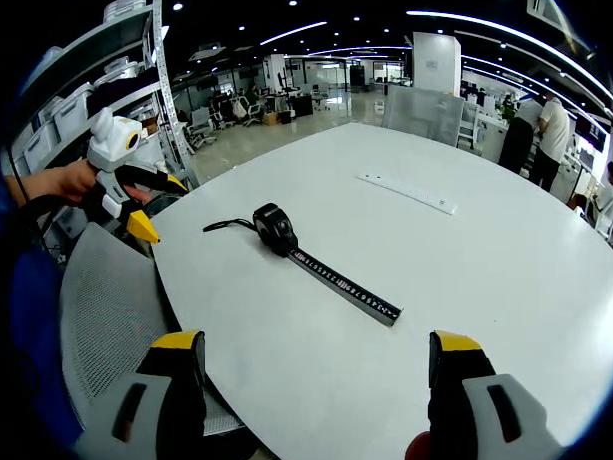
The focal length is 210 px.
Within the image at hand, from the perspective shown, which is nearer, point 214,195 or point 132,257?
point 132,257

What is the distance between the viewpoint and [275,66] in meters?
4.775

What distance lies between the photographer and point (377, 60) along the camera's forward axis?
4704 millimetres

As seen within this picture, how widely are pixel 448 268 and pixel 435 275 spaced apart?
3.6cm

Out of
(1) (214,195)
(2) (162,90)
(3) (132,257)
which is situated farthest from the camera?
(2) (162,90)

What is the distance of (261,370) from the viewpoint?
24.2cm

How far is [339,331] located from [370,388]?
0.097m

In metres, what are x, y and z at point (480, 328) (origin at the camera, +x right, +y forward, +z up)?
(0.277, 0.226, -0.155)

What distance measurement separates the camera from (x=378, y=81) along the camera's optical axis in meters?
5.122

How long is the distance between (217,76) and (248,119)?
7.146 feet

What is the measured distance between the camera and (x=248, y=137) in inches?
153.52

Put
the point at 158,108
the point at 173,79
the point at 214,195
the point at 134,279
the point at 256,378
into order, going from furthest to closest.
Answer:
the point at 173,79, the point at 158,108, the point at 214,195, the point at 134,279, the point at 256,378

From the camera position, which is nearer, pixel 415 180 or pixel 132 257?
pixel 132 257

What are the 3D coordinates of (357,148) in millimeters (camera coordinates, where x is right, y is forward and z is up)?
(203, 791, 327)

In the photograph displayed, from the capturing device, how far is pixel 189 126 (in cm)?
401.6

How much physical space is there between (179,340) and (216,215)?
503 mm

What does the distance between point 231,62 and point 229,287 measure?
23.357ft

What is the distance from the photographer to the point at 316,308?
12.24 inches

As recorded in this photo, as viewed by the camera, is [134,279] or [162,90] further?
[162,90]

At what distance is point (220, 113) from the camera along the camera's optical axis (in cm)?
488.2

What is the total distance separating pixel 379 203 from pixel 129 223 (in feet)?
1.636

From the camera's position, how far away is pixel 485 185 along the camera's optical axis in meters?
0.523

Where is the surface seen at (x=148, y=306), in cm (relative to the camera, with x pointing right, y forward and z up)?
(-30.2, 30.3, -14.3)
